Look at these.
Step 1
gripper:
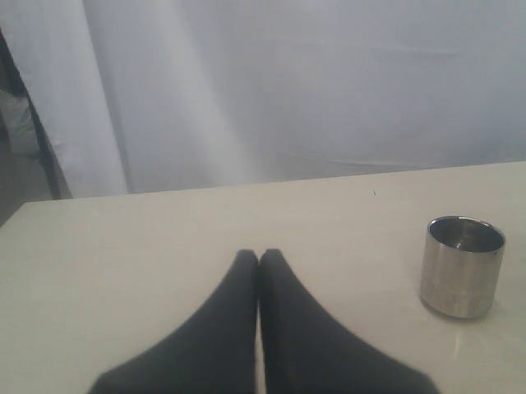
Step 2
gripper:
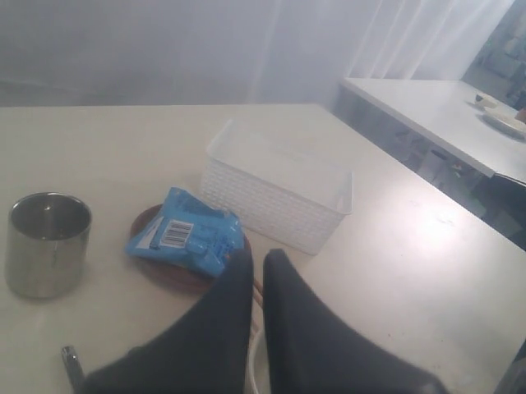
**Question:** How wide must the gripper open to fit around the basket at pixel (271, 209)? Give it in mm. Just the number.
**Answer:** 195

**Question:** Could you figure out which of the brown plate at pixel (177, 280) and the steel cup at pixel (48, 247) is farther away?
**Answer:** brown plate

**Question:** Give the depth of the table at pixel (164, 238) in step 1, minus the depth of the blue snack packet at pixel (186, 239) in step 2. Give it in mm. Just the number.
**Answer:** 128

